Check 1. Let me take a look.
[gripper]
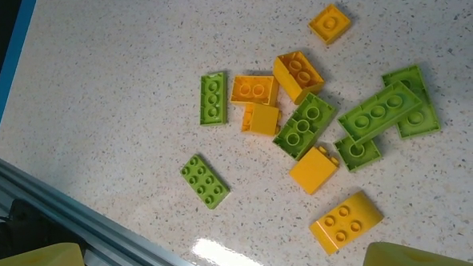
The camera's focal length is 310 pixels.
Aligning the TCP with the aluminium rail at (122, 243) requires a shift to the left.
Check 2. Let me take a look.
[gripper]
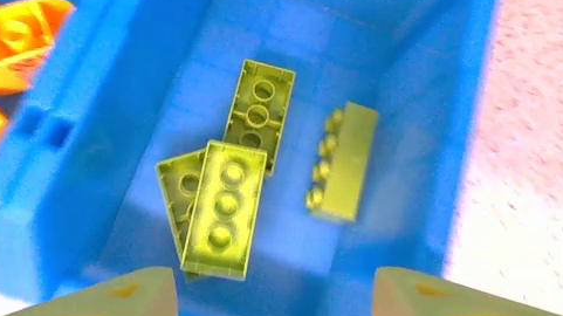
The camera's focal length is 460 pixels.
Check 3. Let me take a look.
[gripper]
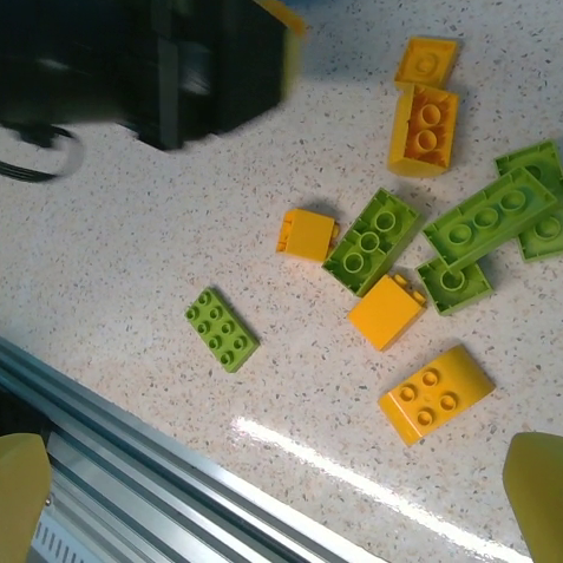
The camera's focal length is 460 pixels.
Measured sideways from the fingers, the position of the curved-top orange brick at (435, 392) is 93 millimeters to the right.
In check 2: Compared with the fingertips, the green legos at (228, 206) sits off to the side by 22 millimeters to the left.
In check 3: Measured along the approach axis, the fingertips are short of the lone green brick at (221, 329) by 235 millimeters.
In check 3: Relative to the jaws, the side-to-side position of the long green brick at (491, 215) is 122 millimeters to the right.
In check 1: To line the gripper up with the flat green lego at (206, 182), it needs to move 17 millimeters to the left.
